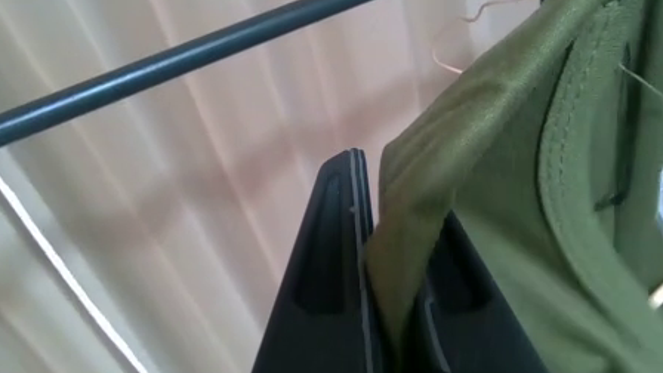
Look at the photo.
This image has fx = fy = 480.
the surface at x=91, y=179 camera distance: 25.3 in
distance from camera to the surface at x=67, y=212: 24.8 in
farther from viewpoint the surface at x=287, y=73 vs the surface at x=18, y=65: The surface at x=287, y=73
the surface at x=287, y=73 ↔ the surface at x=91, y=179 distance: 12.2 in
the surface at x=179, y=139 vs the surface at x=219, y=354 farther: The surface at x=219, y=354
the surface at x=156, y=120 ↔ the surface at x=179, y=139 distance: 1.7 in
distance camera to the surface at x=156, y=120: 25.1 in
